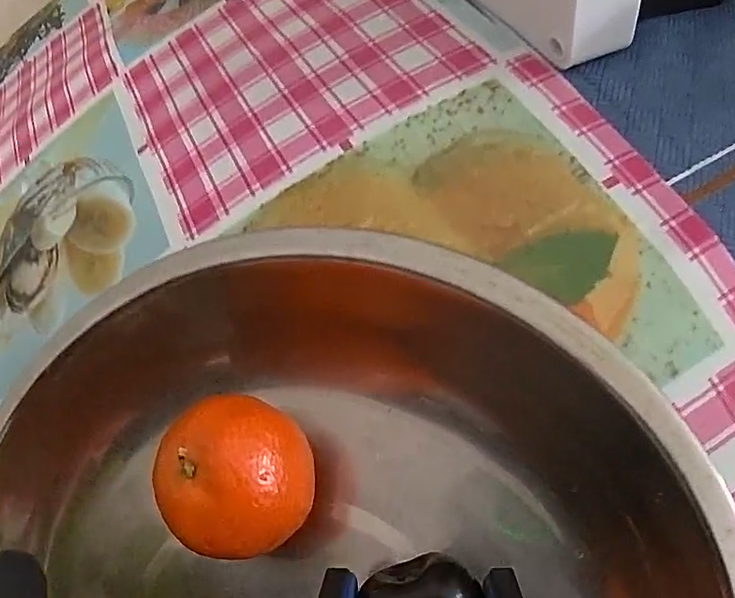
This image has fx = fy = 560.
Prompt: Using depth, how far is the spot at pixel 286,587 from the spot at pixel 151,246 in cm? Leave out the unit.
Response: 12.6

Prompt: Depth estimate for the spot at pixel 291,224, please. Give it in cm. Leave out the unit.
Response: 17.6

Prompt: In terms of distance from the camera, by what margin does the spot at pixel 136,419 exceed the spot at pixel 686,551 in cm? Leave out the unit.
Response: 6.9

Prompt: How far does the spot at pixel 286,587 lie from the point of view of this shot in cm? Leave out the unit.
Response: 13.3

Prompt: the spot at pixel 151,246 vs the spot at pixel 594,365, which is further away
Response: spot at pixel 151,246

Prompt: What distance is the spot at pixel 121,504 from the camera at in cm? Leave out the unit.
Response: 15.5

Prompt: How far is the spot at pixel 594,365 to the spot at pixel 136,419 in cm? Leave out the unit.
Response: 12.9

